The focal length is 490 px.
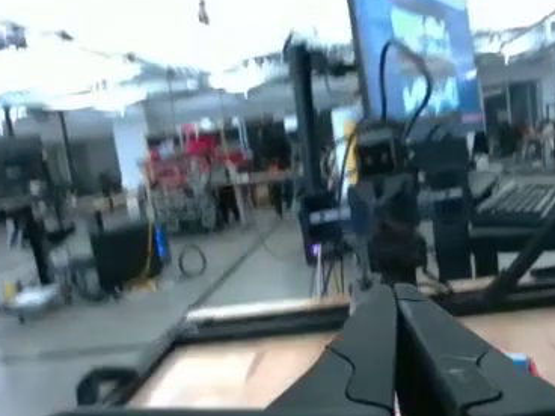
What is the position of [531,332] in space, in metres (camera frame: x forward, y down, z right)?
(0.614, 0.168, 0.343)

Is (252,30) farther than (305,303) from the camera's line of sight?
Yes

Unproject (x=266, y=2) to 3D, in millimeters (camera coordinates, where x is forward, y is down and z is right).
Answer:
(4479, -1850, -85)

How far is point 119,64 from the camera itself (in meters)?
4.939

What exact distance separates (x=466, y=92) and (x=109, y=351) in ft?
8.375

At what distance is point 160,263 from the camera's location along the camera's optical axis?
427.2 cm

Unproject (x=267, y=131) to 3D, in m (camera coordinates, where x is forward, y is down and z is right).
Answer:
(5.017, -0.766, -0.079)

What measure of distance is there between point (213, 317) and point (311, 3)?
13.628 feet

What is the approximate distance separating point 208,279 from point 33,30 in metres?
2.632

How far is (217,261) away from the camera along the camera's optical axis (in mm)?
4542

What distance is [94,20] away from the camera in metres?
4.507

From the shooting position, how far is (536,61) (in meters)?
4.330

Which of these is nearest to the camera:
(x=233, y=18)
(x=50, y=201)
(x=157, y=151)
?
(x=50, y=201)

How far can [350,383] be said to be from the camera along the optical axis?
0.203 ft

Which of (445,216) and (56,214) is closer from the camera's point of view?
(445,216)

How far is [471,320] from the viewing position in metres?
0.690

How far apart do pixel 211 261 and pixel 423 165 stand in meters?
3.493

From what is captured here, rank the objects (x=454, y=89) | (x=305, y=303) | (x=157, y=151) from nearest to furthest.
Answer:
(x=305, y=303) → (x=454, y=89) → (x=157, y=151)

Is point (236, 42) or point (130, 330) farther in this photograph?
point (236, 42)

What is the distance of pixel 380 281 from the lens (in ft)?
2.435

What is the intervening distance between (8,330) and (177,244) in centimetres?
174.8

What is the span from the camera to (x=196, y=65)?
195.32 inches

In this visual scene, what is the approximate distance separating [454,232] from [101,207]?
14.323 ft
